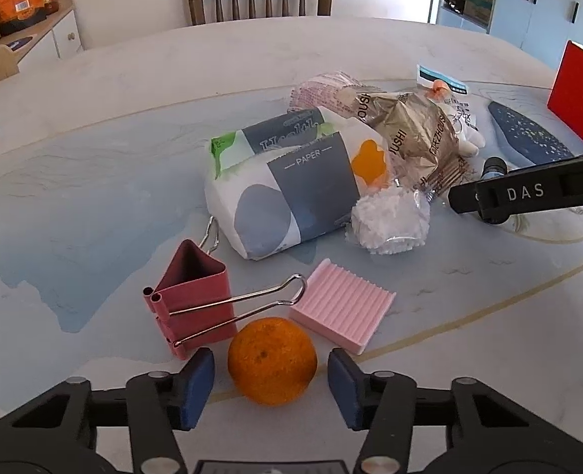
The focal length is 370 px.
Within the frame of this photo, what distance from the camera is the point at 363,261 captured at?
21.9 cm

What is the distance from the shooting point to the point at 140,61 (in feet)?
1.49

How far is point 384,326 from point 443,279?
52 mm

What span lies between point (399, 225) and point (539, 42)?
2.64m

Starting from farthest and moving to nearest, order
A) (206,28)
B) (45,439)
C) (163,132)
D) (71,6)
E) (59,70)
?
(71,6) > (206,28) > (59,70) > (163,132) > (45,439)

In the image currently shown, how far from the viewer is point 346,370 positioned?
0.390 ft

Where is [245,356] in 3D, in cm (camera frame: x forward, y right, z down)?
(13.8, -1.8, 4.5)

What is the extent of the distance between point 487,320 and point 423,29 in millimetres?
634

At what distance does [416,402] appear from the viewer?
0.09m

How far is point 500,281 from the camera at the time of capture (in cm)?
21.1

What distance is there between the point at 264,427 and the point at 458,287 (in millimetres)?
136

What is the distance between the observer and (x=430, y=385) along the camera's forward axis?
0.17 metres

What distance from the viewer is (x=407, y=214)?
0.683 ft

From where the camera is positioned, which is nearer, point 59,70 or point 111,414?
point 111,414

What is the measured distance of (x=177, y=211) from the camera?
245 millimetres

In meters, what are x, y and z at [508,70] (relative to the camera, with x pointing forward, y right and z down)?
(0.512, 0.363, -0.284)

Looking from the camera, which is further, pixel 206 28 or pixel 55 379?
pixel 206 28

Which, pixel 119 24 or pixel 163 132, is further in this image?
pixel 119 24

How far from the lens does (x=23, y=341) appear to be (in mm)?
171

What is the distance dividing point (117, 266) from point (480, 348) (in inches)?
8.47

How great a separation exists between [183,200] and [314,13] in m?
1.13

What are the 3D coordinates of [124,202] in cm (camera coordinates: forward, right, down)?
(25.1, -11.8, -2.6)

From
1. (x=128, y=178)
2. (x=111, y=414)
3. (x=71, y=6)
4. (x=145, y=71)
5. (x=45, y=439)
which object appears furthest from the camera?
(x=71, y=6)
